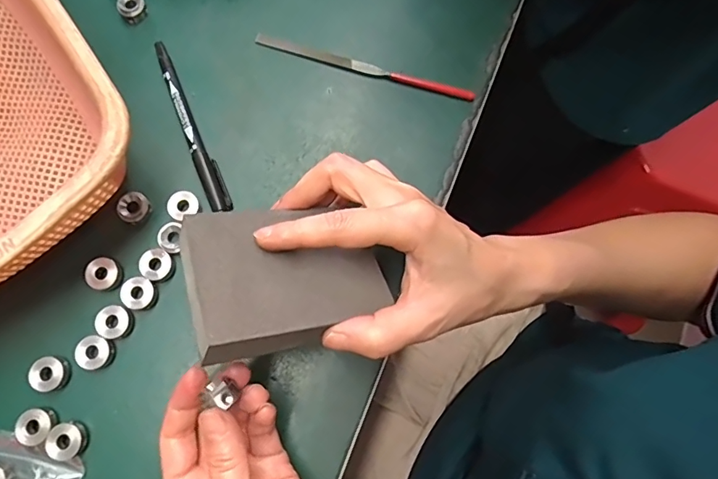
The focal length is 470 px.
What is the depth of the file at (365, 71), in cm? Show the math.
Opposite edges: (254, 39), (475, 98)
True span ≈ 15.9 cm
Span in the image = √((475 - 254)² + (98 - 39)²) = 229 px
Depth = focal length × true span / span in the image = 470 × 15.9 / 229 = 32.6 cm
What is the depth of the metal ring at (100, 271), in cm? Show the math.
Opposite edges: (83, 273), (121, 273)
True span ≈ 2.4 cm
Span in the image = 121 - 83 = 38 px
Depth = focal length × true span / span in the image = 470 × 2.4 / 38 = 29.7 cm
